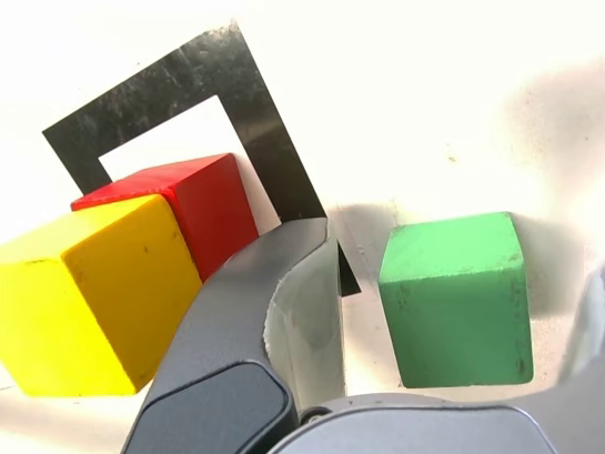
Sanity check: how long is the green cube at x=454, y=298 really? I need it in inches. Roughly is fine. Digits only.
2
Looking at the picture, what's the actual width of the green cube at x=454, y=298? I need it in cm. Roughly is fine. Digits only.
4
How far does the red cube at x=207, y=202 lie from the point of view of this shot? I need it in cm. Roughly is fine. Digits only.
14
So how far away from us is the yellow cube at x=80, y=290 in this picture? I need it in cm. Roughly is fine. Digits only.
10
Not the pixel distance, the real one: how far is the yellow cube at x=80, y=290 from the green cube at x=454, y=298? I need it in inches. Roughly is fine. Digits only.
4
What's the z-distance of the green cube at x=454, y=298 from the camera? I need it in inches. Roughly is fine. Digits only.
5
